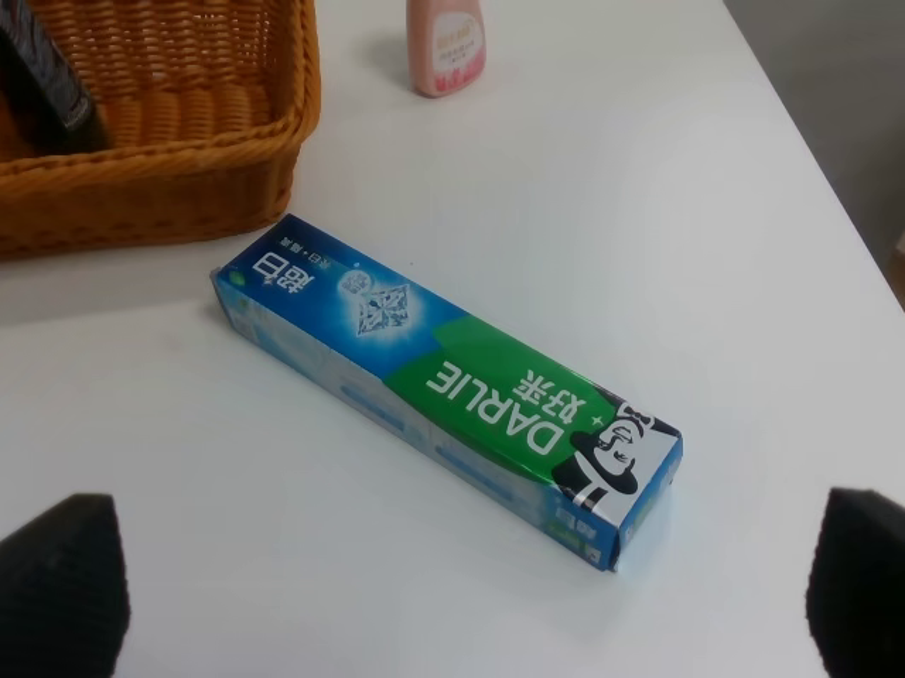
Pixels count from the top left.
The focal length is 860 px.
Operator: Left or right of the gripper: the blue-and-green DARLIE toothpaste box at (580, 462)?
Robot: Right, I think.
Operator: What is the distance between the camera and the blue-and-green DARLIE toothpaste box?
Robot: I'd say 36.1 cm.
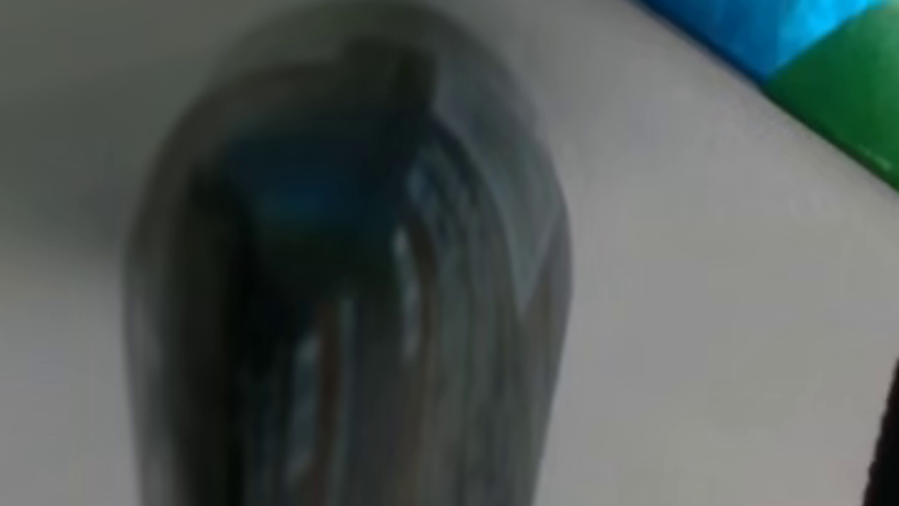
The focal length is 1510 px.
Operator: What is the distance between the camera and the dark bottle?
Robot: I'd say 8.6 cm.
